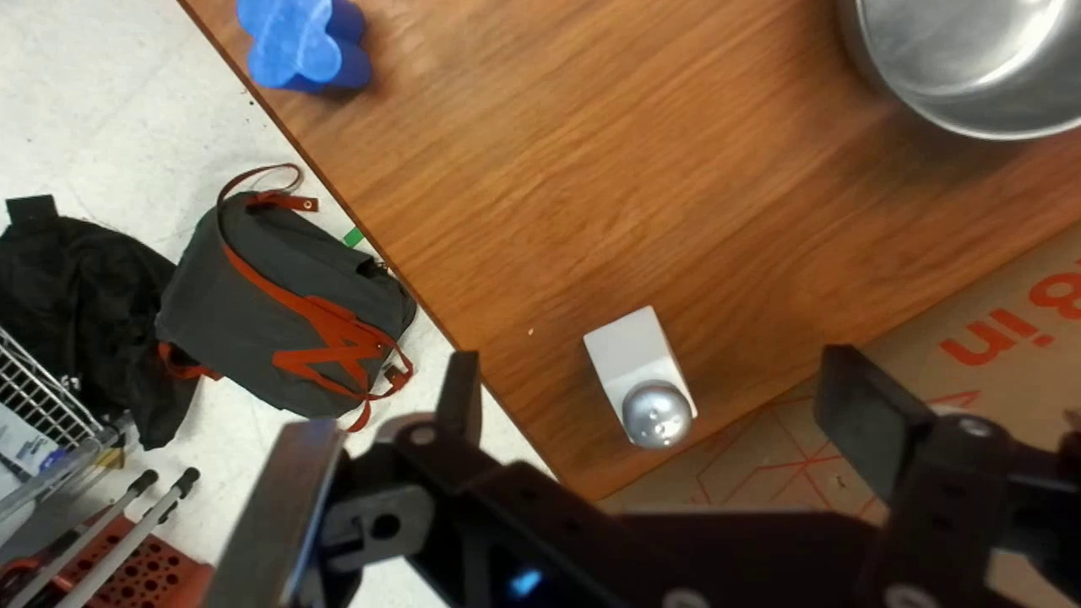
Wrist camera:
Set the gripper width for the domed silver cap: how wide is it in m? Use a full sentence. Answer: To grasp the domed silver cap, the gripper must open about 0.027 meters.
From the camera, how far is the domed silver cap in m? Use a full sentence. Answer: The image puts the domed silver cap at a depth of 0.239 meters.
Between the blue block and the cellar, which is further from where the shot was taken? Use a full sentence. Answer: Of the cellar and the blue block, the one farther from the camera is the cellar.
